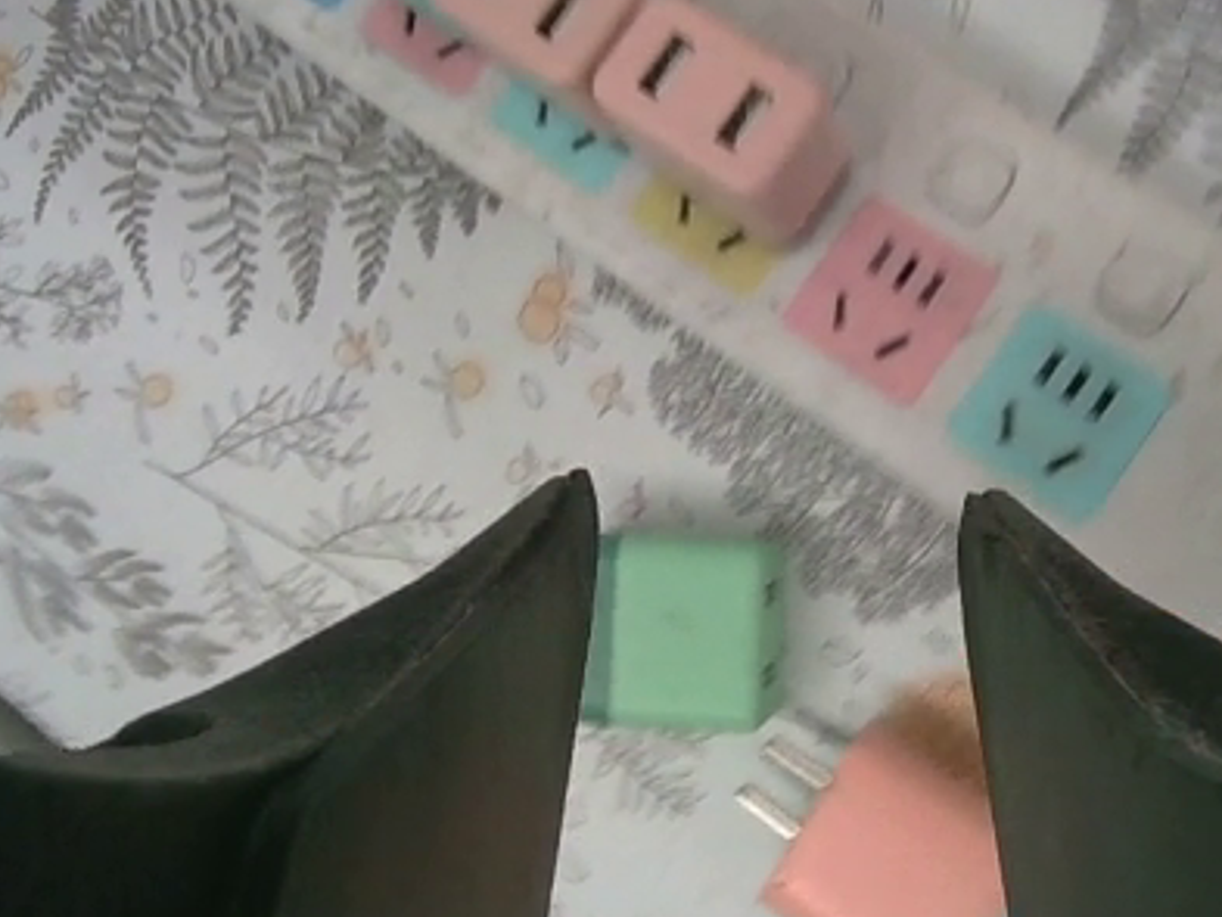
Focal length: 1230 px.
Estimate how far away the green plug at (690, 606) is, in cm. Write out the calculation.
True span ≈ 4.1 cm
Edges: (679, 732), (697, 534)
Apparent span = sqrt((697 - 679)^2 + (732 - 534)^2) = 199 px
Distance from the camera = focal length * true span / apparent span = 1230 * 4.1 / 199 = 25.3 cm
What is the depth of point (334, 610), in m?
0.304
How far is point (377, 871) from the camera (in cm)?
7.2
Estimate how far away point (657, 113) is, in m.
0.221
